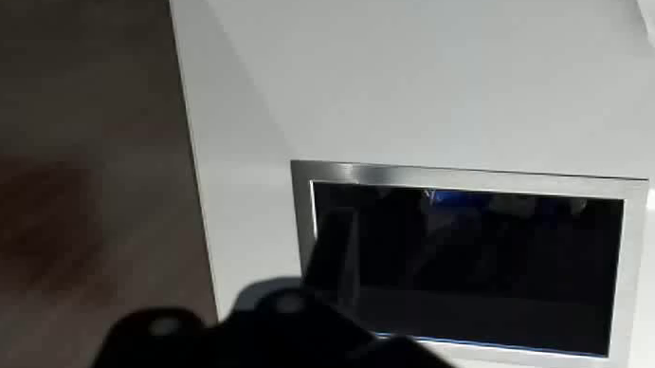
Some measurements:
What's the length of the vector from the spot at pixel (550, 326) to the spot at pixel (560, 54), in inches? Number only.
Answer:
9.7
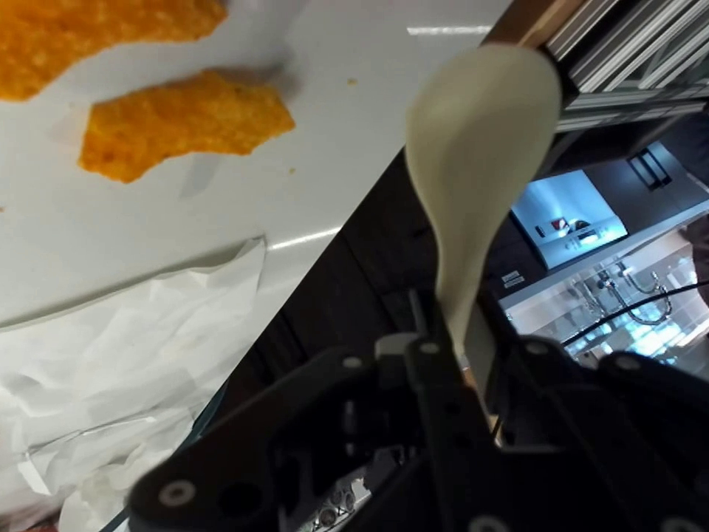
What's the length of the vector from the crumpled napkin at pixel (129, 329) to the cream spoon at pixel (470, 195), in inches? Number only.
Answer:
7.2
